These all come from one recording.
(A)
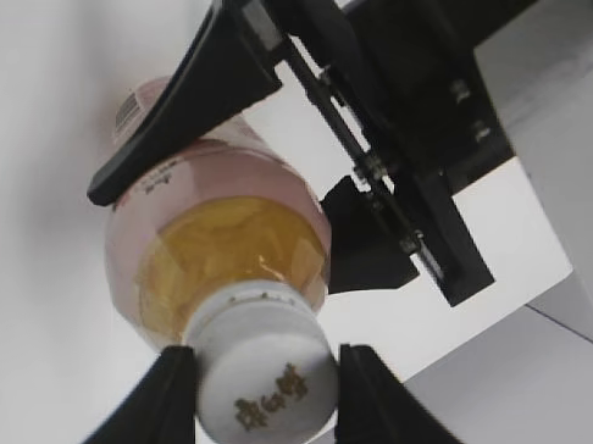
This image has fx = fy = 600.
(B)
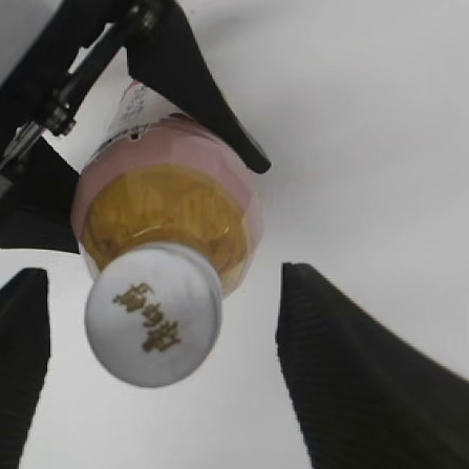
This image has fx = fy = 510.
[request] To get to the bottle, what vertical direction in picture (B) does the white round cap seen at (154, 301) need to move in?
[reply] Up.
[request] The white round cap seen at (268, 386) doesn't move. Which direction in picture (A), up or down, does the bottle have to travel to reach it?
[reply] Down.
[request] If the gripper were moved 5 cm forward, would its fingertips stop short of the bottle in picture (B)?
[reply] No.
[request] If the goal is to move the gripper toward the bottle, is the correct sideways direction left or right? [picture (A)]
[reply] Left.
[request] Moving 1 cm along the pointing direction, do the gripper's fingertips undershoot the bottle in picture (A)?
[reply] Yes.
